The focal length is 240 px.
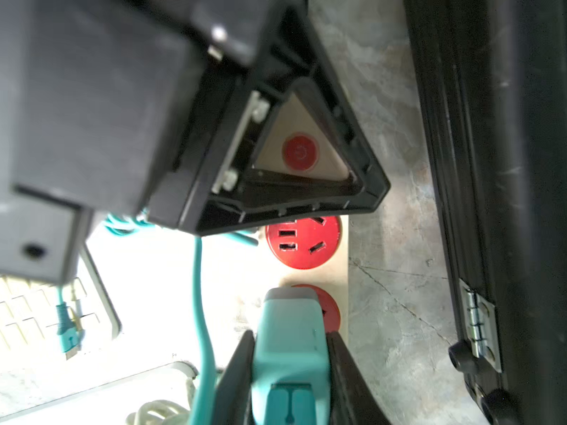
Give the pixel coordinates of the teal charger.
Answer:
(289, 367)

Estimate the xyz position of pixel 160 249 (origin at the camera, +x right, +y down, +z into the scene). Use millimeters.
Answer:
(-82, 23, 161)

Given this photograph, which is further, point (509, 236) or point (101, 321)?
point (101, 321)

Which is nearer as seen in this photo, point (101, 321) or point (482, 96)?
point (482, 96)

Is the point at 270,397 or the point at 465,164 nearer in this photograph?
the point at 270,397

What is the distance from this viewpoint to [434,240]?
0.142 meters

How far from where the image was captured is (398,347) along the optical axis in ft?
0.515

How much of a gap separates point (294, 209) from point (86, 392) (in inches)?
8.74

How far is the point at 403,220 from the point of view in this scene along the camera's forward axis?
0.465 feet

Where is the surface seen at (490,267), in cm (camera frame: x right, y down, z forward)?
(8.3, 2.1, 9.5)

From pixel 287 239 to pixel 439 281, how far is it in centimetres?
10.2

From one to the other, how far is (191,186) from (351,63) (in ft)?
0.370

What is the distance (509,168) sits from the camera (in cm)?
7.8

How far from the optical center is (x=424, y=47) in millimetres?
106

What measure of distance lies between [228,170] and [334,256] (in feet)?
0.240

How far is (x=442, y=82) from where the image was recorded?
9.9 cm

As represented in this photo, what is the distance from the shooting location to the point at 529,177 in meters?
0.075

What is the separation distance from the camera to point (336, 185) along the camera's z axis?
10.5 centimetres

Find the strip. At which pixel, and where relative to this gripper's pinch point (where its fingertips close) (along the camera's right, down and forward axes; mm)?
(342, 264), offset (29, -25, 26)
